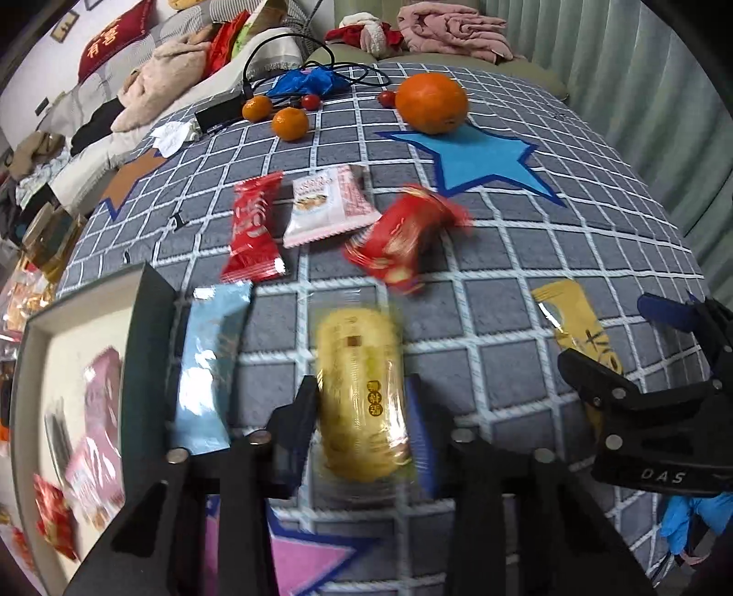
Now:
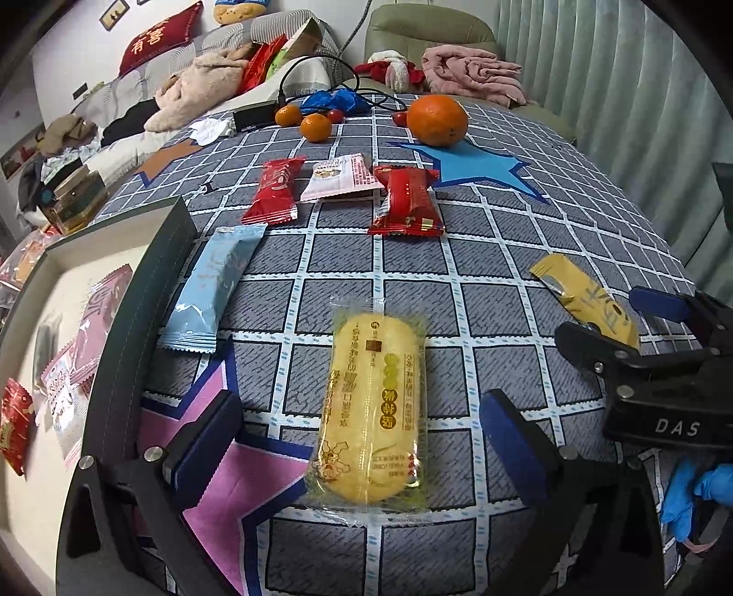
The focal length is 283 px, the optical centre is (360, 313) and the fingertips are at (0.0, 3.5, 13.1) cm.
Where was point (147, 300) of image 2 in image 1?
[145, 394]
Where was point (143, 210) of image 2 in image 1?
[112, 277]
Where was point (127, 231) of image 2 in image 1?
[102, 299]
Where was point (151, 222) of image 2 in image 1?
[125, 288]
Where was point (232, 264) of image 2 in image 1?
[223, 348]
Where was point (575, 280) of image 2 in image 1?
[580, 316]
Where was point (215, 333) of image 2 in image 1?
[227, 436]
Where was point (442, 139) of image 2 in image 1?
[440, 127]
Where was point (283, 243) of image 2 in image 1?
[274, 307]
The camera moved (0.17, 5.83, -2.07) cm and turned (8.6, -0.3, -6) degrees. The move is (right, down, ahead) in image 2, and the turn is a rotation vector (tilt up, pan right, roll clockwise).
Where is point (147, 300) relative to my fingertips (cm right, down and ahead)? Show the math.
Match in image 1: (145, 394)
Lens distortion: too large to triangulate
Depth ~ 12.1 cm
Right of the camera ~ -11.5 cm
Down from the camera ~ -0.7 cm
From the fingertips = (right, down, depth) - fingertips = (-11.5, -0.7, 12.1) - (0.0, 3.5, 13.1) = (-11.5, -4.2, -1.0) cm
Is that point where the fingertips would close? no
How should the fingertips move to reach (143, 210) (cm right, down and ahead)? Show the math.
Match in image 1: (112, 277)
Lens distortion: too large to triangulate
Depth ~ 15.7 cm
Right of the camera ~ -16.5 cm
Down from the camera ~ -7.8 cm
From the fingertips = (right, down, depth) - fingertips = (-16.5, -7.8, 15.7) - (0.0, 3.5, 13.1) = (-16.5, -11.3, 2.6) cm
Is that point where the fingertips would close? no
